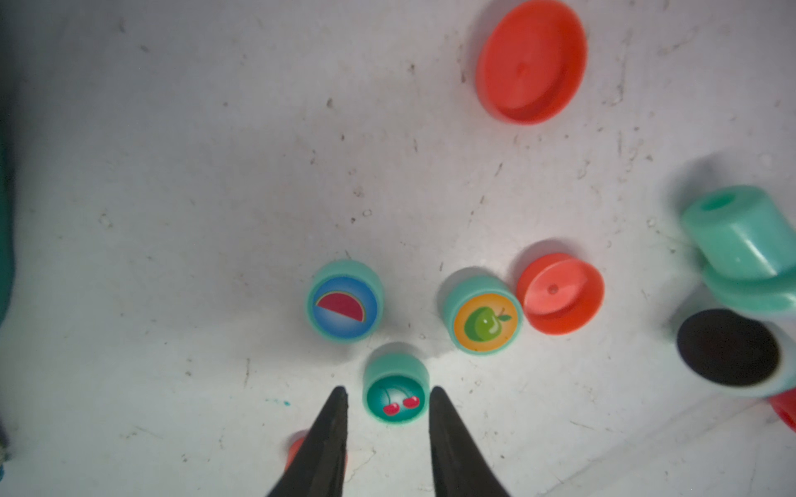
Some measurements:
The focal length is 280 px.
**Which direction, right or left, would a robot push the watermelon cap at pixel (345, 305) to get it to the apple cap at pixel (484, 318)?**
right

**Measured from the camera's view, what's the offset of the apple cap at pixel (484, 318) from the cherry sticker at pixel (395, 398) in left/right, up/down and forward/back? Report lengths in meters.**
right 0.030, up 0.030, back 0.009

**Does the apple cap at pixel (484, 318) measure more than 0.06 meters in width? Return a boolean.**
false

